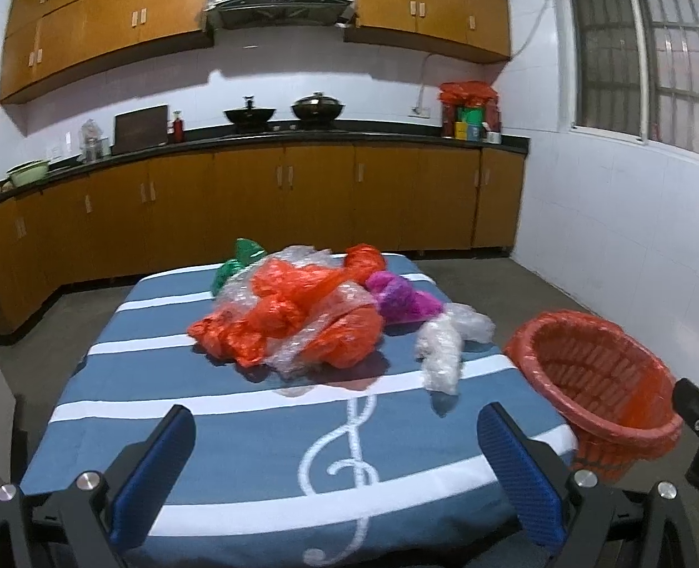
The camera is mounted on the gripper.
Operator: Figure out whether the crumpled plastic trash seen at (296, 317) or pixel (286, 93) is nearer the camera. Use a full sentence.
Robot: Measured from the camera, the closer of pixel (286, 93) and the crumpled plastic trash seen at (296, 317) is the crumpled plastic trash seen at (296, 317).
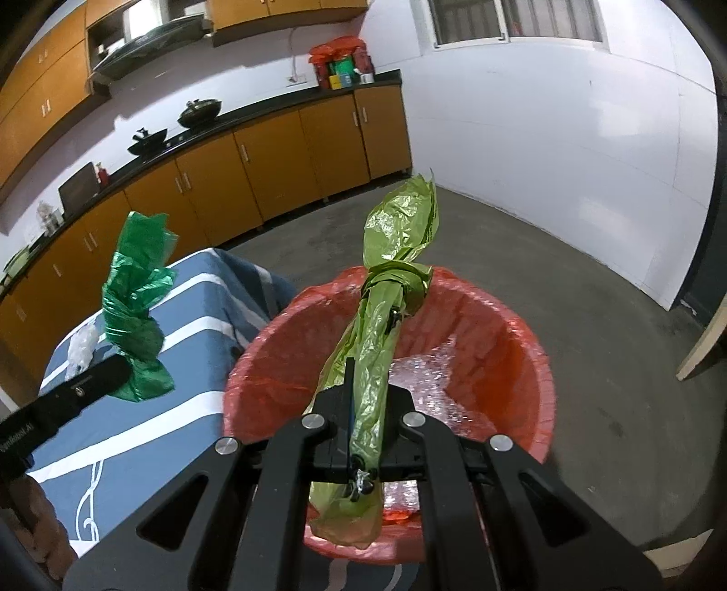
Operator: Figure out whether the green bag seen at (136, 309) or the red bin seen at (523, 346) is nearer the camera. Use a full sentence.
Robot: Measured from the camera, the closer of the red bin seen at (523, 346) and the green bag seen at (136, 309) is the green bag.
